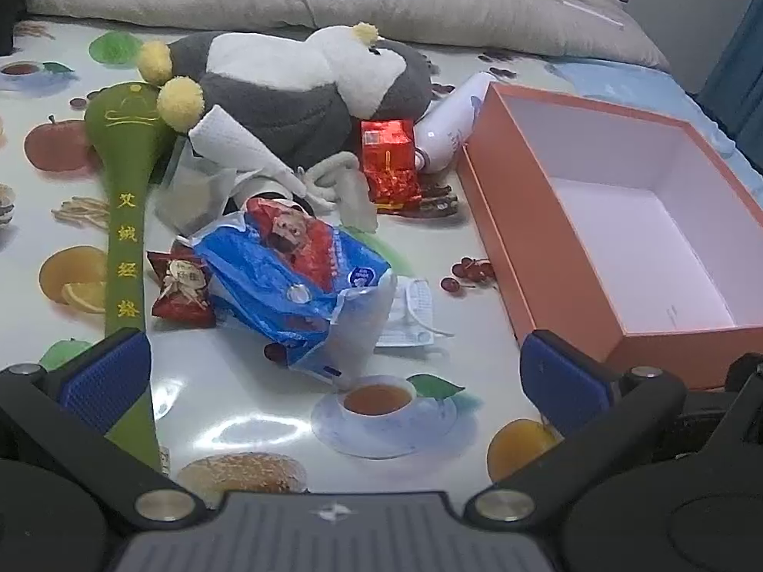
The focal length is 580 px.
Input: Hit the dark red snack packet located at column 182, row 274 sideways toward the nearest side edge of the frame. Which way is that, left or right? Format: JSON
Output: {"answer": "left"}
Input: Does nudging the red foil packet located at column 387, row 142 toward the right edge of the picture mean closing in on the dark red snack packet located at column 182, row 274 sideways? Format: JSON
Output: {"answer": "no"}
